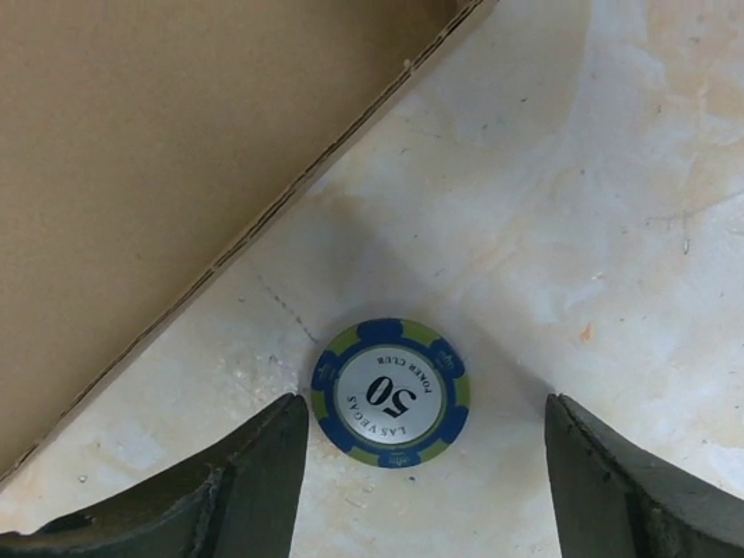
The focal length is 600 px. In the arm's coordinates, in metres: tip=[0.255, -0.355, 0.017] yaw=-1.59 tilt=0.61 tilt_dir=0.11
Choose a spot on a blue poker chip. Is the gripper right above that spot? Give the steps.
Blue poker chip: at (391, 395)
Spot straight below the gripper: (425, 407)
Offset right in the image ~ -0.009 m
Offset up in the image ~ 0.003 m
Image right, in the arm's axes = (cos(yaw), sin(yaw)) = (cos(-1.59), sin(-1.59)) = (-0.019, -1.000)
Image up, in the arm's axes = (-sin(yaw), cos(yaw)) = (1.000, -0.019)
Move = offset right * image right + offset up * image up = -0.009 * (-0.019, -1.000) + 0.003 * (1.000, -0.019) = (0.003, 0.009) m
Goal = tip + move = (0.255, -0.355) + (0.003, 0.009) = (0.258, -0.346) m
Length of the move = sqrt(0.003**2 + 0.009**2) = 0.009 m
Lined up (within 0.02 m)? 0.009 < 0.02, so yes
